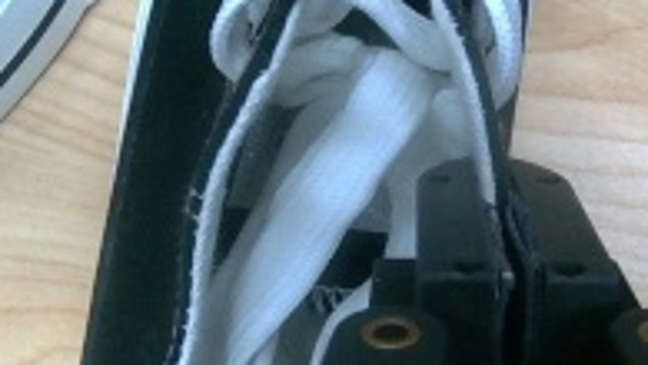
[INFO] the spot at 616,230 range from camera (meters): 0.168
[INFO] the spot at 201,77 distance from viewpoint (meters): 0.141
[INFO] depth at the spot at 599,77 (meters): 0.184
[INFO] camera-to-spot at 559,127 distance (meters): 0.178
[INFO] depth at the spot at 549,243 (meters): 0.084
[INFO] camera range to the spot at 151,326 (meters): 0.125
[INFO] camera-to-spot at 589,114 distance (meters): 0.180
